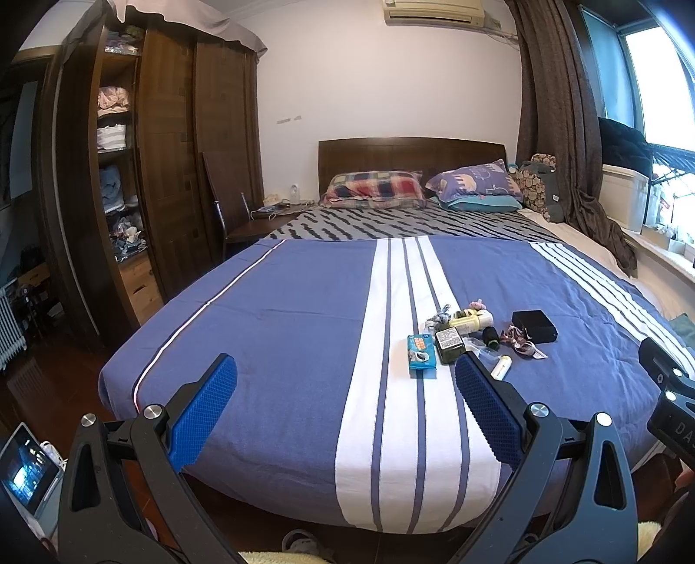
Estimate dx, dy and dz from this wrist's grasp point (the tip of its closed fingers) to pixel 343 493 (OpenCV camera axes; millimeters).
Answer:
(-7, 226, 122)

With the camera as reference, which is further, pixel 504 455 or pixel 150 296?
pixel 150 296

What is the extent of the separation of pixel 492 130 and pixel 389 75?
0.909 metres

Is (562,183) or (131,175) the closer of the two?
(131,175)

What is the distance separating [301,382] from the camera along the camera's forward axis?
1.253 feet

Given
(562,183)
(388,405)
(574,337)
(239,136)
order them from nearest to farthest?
(388,405) < (574,337) < (562,183) < (239,136)

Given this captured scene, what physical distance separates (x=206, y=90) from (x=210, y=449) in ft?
6.445

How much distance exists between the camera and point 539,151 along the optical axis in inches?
58.92

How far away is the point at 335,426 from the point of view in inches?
12.01

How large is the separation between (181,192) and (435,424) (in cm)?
168.0

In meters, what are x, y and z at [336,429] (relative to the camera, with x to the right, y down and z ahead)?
(-0.016, 0.188, 0.302)

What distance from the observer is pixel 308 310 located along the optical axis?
57.5cm

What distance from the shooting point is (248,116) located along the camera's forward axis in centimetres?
184.3

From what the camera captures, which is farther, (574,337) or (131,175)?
(131,175)

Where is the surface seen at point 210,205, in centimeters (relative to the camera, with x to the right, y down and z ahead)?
(-90.5, -48.9, 153.5)

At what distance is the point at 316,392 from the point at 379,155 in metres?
1.878

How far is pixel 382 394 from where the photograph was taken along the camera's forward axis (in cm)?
34.7

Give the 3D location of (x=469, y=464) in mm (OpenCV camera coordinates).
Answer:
(141, 215, 236)

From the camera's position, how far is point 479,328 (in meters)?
0.436

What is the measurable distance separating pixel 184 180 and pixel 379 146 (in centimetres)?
139.0

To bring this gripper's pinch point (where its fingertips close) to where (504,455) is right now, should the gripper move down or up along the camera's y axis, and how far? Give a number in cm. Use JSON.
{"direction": "down", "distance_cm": 2.1}

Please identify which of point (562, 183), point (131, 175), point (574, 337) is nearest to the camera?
point (574, 337)

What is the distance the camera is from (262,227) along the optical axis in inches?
66.47

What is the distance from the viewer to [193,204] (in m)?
1.438

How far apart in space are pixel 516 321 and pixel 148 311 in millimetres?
1640

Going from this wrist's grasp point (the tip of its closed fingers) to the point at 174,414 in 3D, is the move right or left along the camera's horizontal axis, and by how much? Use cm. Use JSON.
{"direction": "left", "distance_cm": 5.6}

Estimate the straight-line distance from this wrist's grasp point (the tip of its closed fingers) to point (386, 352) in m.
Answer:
0.321
